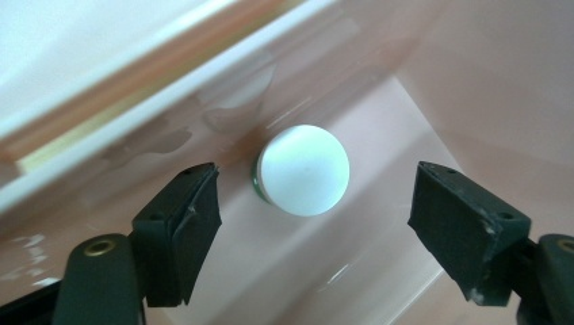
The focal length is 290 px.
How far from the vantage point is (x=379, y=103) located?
197 mm

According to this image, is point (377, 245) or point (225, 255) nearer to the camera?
point (225, 255)

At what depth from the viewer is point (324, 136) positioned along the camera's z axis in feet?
0.42

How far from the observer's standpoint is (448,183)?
0.275 ft

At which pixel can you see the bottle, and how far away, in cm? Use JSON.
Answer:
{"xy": [305, 168], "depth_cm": 12.6}

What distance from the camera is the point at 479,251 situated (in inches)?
2.76

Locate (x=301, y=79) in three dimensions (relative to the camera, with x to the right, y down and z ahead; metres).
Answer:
(0.009, -0.052, 0.185)

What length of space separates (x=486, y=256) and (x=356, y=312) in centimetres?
13.5

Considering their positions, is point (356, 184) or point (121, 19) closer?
point (121, 19)

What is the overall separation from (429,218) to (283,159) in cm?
6.0

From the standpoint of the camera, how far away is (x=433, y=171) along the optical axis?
0.09 meters

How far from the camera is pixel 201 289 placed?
165mm

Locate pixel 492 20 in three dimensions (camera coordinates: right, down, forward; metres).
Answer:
(0.094, -0.065, 0.133)

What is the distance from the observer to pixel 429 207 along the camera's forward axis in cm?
9.1

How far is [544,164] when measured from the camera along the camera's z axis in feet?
0.51

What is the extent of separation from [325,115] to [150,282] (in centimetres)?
14.4

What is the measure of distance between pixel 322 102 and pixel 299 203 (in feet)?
0.28
